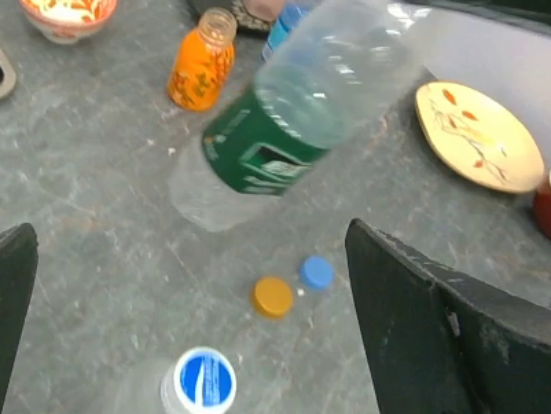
From the fingertips, the distance to the cap near [197, 391] comes to 12 centimetres.
